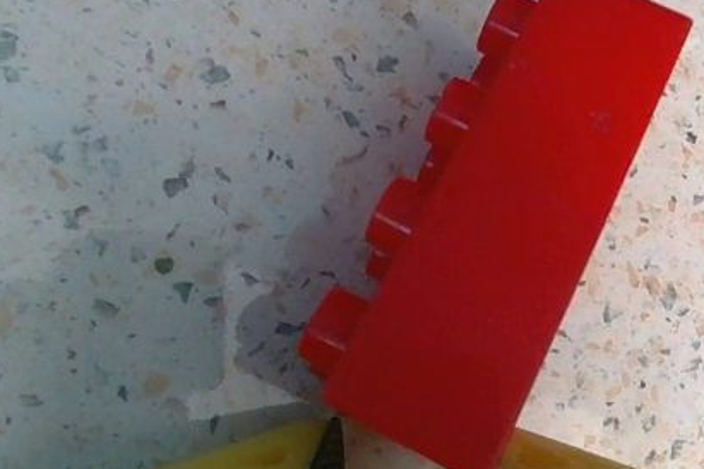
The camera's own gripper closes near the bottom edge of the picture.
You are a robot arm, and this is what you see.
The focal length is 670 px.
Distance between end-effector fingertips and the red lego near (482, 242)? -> 0.036 m
